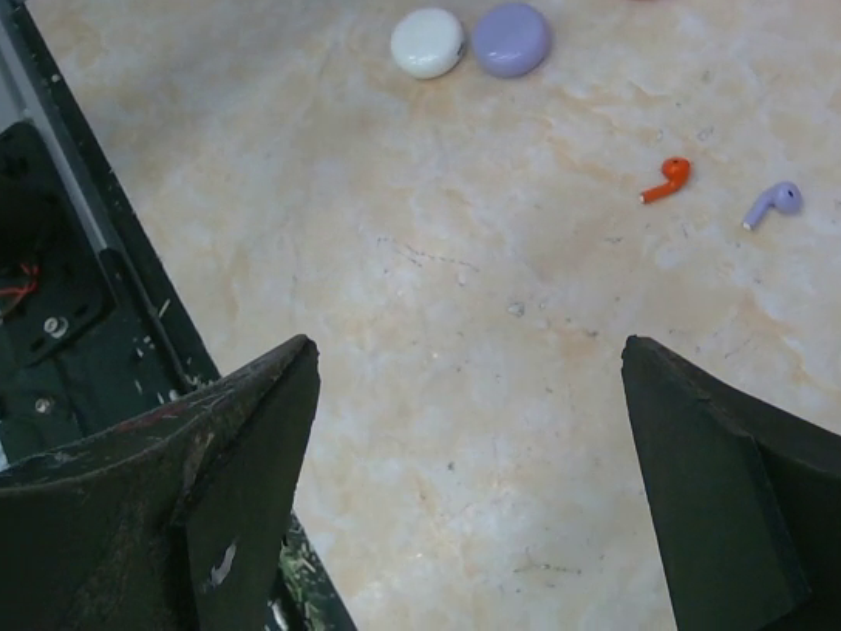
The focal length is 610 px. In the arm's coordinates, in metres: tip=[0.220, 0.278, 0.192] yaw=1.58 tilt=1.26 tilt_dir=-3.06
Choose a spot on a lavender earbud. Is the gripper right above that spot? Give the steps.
Lavender earbud: at (784, 197)
Spot straight below the gripper: (554, 430)
Gap right in the image ~ 0.127 m
Gap up in the image ~ 0.112 m
Image right, in the arm's axes = (cos(yaw), sin(yaw)) = (cos(1.58), sin(1.58)) = (-0.009, 1.000)
Image up, in the arm's axes = (-sin(yaw), cos(yaw)) = (-1.000, -0.009)
Move = gap right * image right + gap up * image up = 0.127 * (-0.009, 1.000) + 0.112 * (-1.000, -0.009) = (-0.113, 0.126) m
Goal = tip + move = (0.220, 0.278) + (-0.113, 0.126) = (0.107, 0.404) m
Length of the move = sqrt((-0.113)**2 + 0.126**2) = 0.169 m
Lined up (within 0.02 m)? 0.169 >= 0.02, so no
